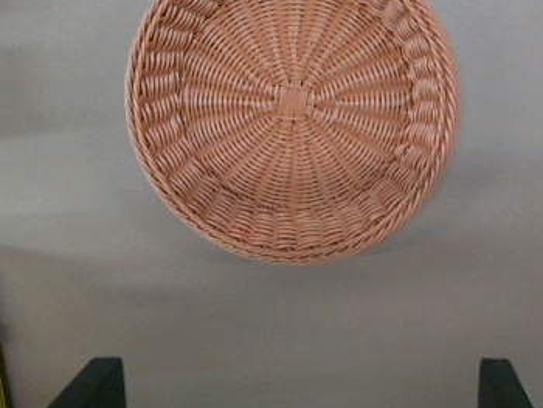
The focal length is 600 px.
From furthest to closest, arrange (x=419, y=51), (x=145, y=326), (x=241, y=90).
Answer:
(x=145, y=326) > (x=241, y=90) > (x=419, y=51)

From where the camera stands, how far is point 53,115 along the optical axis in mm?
617

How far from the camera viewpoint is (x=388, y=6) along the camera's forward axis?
0.51 meters

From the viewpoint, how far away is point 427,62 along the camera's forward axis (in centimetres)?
51.3

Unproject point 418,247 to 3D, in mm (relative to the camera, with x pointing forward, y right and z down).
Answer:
(603, 150, 44)

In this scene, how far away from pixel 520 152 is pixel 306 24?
0.24 meters

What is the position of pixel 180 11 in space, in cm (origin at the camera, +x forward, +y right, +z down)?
(53.2, -7.8, -16.8)

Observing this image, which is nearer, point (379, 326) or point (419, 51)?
point (419, 51)

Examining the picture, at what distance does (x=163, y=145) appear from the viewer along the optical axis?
57.0 centimetres

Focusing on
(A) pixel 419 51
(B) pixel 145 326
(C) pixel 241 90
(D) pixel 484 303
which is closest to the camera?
(A) pixel 419 51

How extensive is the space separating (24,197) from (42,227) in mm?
35

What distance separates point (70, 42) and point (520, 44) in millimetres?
429

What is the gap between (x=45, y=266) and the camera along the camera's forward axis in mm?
661

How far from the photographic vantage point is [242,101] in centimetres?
57.3

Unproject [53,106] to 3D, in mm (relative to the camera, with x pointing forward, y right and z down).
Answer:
(615, -210, -96)

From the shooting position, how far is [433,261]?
1.986 ft

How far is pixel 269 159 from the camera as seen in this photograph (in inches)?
22.99

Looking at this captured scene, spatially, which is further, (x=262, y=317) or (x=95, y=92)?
(x=262, y=317)

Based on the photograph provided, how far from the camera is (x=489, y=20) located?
0.54 m

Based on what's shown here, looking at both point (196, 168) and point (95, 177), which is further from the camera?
point (95, 177)

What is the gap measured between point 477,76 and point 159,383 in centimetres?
46.5

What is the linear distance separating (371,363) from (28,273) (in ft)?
1.22

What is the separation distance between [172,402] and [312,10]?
1.450ft
